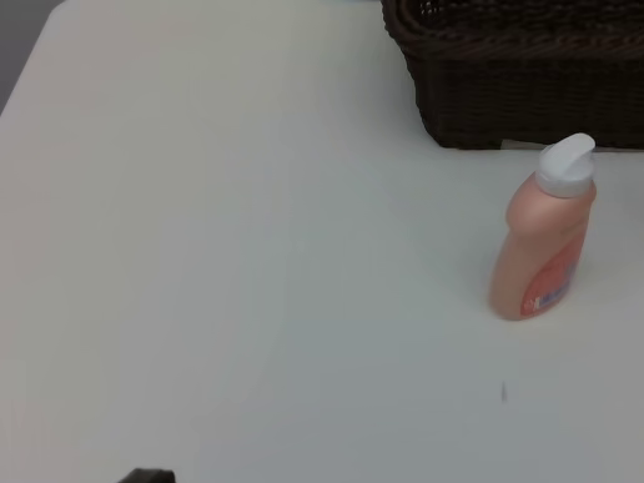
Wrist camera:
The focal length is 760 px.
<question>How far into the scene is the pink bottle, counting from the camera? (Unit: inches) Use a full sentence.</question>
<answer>The range from the camera to the pink bottle is 16.1 inches.</answer>
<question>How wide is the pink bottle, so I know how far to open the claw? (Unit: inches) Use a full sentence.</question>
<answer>A gripper closing on the pink bottle needs an opening of about 1.9 inches.</answer>
